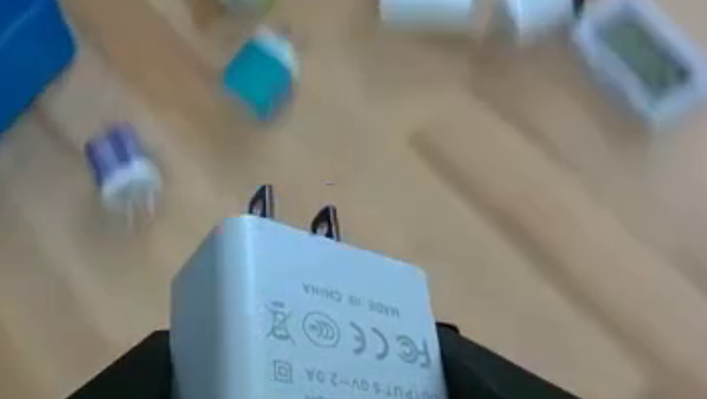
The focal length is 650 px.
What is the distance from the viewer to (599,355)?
29.9 cm

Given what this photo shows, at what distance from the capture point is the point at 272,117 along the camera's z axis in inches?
13.97

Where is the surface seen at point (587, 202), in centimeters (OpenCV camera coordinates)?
(10.6, 0.2, 32.3)

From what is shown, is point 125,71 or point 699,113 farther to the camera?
point 125,71

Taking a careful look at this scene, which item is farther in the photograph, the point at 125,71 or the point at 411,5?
the point at 125,71

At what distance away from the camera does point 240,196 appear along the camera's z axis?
341mm

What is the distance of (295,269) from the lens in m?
0.095

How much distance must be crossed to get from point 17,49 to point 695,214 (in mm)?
340

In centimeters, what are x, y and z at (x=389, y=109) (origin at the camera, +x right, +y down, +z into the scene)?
(1.7, -4.5, 35.0)

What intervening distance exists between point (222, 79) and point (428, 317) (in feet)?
0.842

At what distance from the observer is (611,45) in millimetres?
334

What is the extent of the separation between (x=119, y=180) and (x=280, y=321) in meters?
0.255

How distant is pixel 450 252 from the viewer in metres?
0.321

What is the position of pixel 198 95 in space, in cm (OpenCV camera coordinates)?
(-8.7, -5.8, 36.4)

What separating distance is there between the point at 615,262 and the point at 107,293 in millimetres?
245

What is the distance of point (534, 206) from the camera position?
325 millimetres

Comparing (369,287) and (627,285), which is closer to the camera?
(369,287)

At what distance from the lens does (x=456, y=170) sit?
0.335 metres

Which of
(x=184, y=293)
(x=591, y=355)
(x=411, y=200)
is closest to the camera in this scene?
(x=184, y=293)

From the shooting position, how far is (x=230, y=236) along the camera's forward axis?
9.4cm

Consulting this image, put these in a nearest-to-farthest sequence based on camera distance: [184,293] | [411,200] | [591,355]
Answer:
[184,293]
[591,355]
[411,200]

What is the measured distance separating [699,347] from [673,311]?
18 millimetres

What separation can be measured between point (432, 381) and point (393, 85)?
275 millimetres
